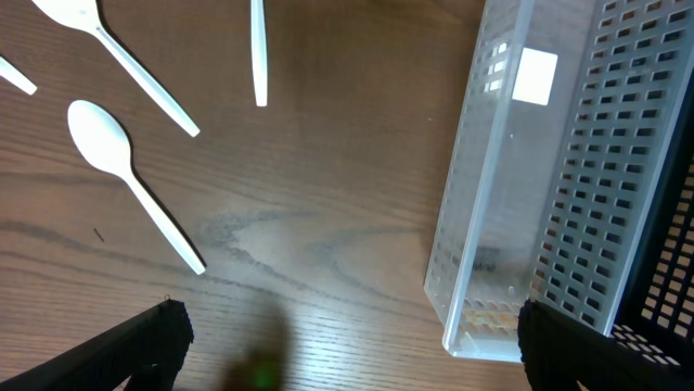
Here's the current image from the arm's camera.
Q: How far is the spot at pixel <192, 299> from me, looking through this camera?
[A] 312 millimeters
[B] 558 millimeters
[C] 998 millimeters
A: A
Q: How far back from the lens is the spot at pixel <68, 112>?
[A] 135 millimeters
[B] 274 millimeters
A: B
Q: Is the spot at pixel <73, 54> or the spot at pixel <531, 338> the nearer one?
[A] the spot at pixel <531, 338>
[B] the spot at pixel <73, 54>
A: A
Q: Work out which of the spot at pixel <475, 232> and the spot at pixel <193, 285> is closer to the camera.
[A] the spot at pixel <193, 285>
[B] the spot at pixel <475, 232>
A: B
